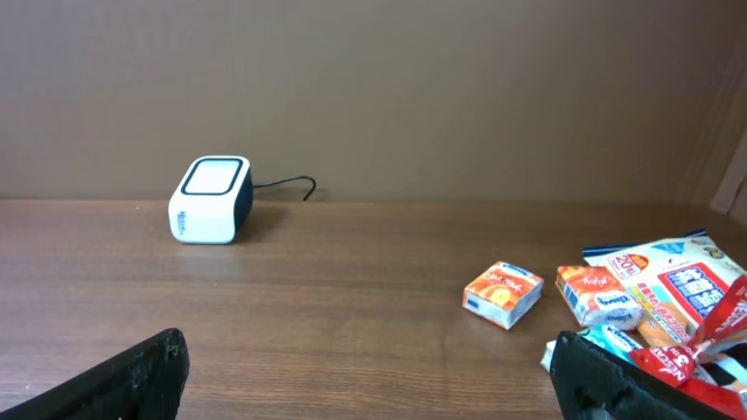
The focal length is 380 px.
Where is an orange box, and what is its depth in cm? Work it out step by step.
Location: (502, 293)
Opposite edges: (476, 279), (530, 307)
Size in the image = √((530 - 476)² + (307 - 279)²) = 61 px
Actual size ≈ 5.8 cm
Distance = focal length × actual size / size in the image = 380 × 5.8 / 61 = 36.1 cm
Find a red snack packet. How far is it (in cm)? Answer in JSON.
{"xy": [668, 362], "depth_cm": 28.4}
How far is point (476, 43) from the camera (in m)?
0.539
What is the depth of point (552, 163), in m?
0.608
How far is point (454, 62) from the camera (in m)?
0.551
